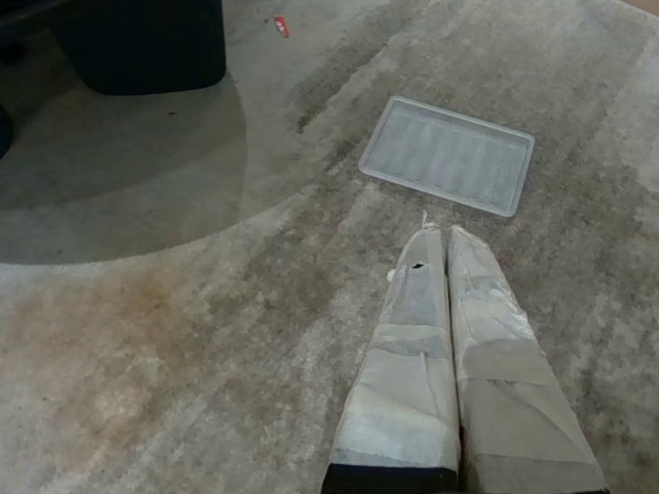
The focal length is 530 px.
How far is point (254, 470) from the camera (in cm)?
65.2
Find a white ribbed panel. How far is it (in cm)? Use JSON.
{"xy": [446, 155], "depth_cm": 90.2}
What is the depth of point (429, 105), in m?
0.959
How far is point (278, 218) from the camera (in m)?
0.828
